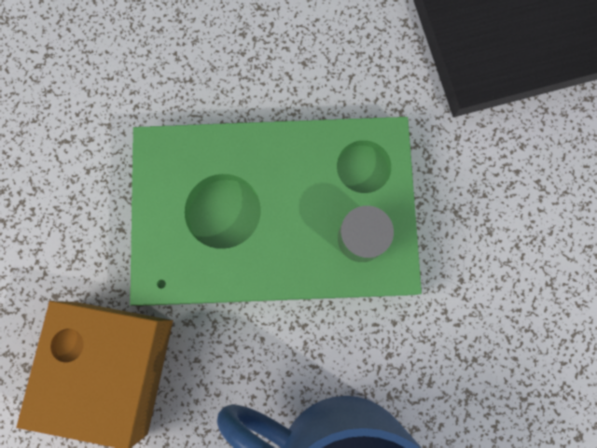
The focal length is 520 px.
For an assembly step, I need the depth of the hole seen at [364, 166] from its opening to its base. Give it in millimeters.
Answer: around 10 millimeters
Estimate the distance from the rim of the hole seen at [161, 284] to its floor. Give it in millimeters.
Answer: around 4 millimeters
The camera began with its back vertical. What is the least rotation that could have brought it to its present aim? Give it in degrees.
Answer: around 80 degrees
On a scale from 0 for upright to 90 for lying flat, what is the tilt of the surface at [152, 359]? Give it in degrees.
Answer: around 1 degree
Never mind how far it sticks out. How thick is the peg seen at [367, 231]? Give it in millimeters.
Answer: around 27 millimeters
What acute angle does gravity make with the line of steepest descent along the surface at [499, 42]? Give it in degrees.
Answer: around 90 degrees
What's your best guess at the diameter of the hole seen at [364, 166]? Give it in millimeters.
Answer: around 31 millimeters
